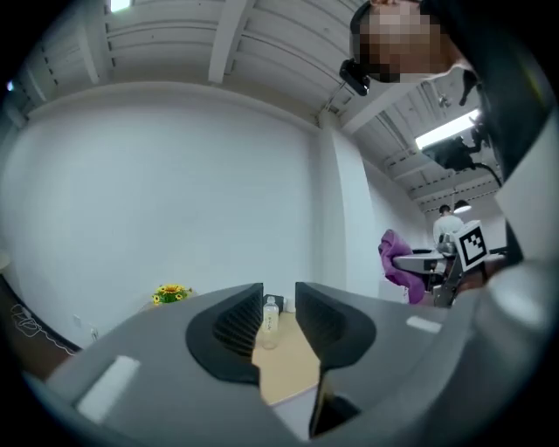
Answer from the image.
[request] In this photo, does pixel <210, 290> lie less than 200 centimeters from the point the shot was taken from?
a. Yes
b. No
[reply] a.
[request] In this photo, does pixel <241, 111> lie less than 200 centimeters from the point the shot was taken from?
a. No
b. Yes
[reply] b.
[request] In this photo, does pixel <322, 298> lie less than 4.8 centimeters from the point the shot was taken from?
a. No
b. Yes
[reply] a.
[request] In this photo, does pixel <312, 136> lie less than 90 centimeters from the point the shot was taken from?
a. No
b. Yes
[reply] a.
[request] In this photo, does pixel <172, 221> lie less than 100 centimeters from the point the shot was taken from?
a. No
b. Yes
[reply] b.
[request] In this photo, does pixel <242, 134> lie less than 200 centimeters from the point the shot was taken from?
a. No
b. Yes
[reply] b.
